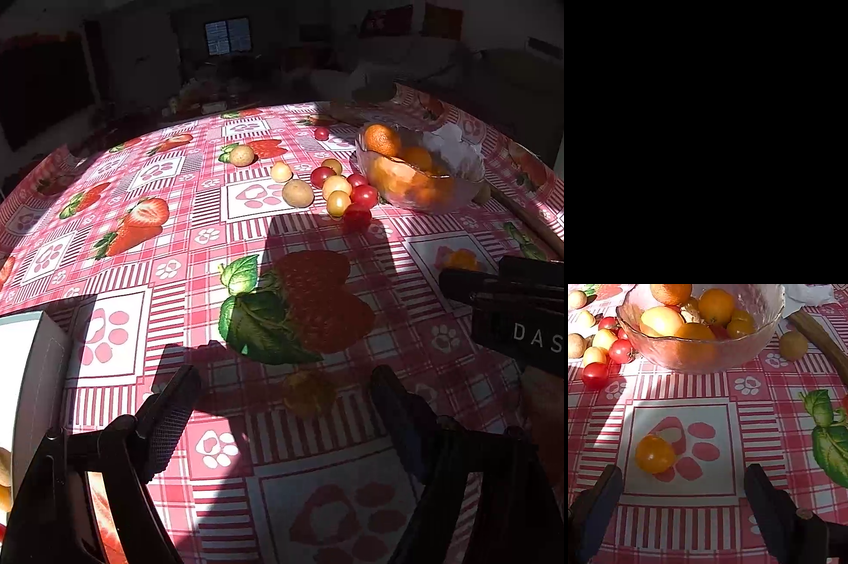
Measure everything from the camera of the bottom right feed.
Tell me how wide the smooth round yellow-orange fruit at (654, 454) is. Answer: 2.3 centimeters
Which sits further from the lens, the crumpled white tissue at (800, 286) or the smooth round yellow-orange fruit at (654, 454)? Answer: the crumpled white tissue
